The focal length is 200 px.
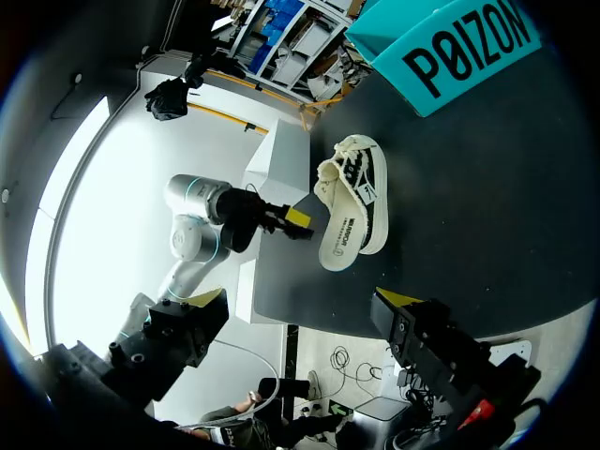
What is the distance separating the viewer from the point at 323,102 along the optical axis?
6.163 feet

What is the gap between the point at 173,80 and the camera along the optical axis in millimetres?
1010

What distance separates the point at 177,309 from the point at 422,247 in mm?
298

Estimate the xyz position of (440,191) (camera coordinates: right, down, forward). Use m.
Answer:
(0.210, -0.047, 0.243)

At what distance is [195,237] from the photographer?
380 millimetres

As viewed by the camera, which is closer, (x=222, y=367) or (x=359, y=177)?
(x=359, y=177)

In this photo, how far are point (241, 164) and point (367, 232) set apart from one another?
5.885 feet

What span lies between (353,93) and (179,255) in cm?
66.5

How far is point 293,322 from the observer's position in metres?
0.492

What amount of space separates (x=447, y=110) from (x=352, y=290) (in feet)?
1.260

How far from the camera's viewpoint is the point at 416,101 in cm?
25.5

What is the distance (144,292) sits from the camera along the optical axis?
1118mm

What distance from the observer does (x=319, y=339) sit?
4.663 ft

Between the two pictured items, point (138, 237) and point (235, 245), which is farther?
point (138, 237)

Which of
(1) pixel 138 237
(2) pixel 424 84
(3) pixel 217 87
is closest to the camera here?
(2) pixel 424 84

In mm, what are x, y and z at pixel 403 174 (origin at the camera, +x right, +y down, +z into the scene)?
(183, -86, 313)

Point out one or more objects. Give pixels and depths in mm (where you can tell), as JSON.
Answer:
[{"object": "shoe", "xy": [354, 202], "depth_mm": 325}, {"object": "shoebox", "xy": [450, 48]}, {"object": "white block", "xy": [282, 155], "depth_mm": 593}]

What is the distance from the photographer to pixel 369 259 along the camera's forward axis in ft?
1.108
